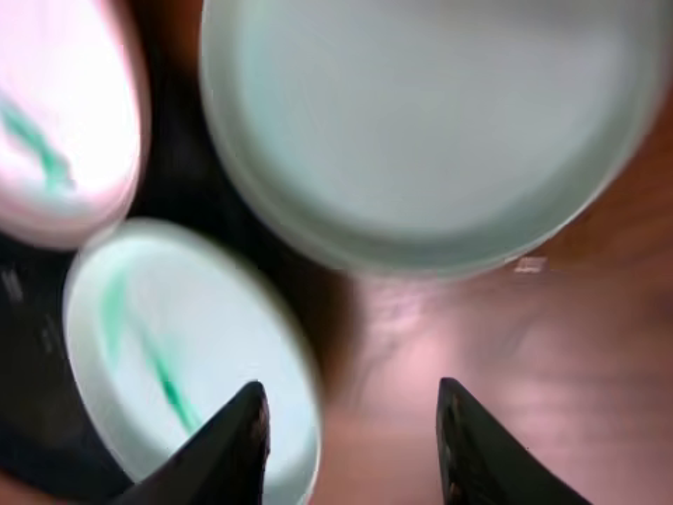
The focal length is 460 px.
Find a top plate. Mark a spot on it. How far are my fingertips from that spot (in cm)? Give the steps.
Where the fingertips would meet: pixel (342, 417), depth ≈ 9.5 cm
Top plate: pixel (429, 124), depth ≈ 19.9 cm
Ahead = object depth - fingertip depth = 19.9 - 9.5 = 10.4 cm
Right of the fingertips ≈ 3.8 cm
Down from the fingertips ≈ -9.0 cm
Total distance = sqrt(ahead^2 + right^2 + down^2) = sqrt(10.4^2 + 3.8^2 + (-9.0)^2) = 14.3 cm
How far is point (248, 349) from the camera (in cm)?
26.7
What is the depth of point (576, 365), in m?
0.225
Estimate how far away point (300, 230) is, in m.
0.232
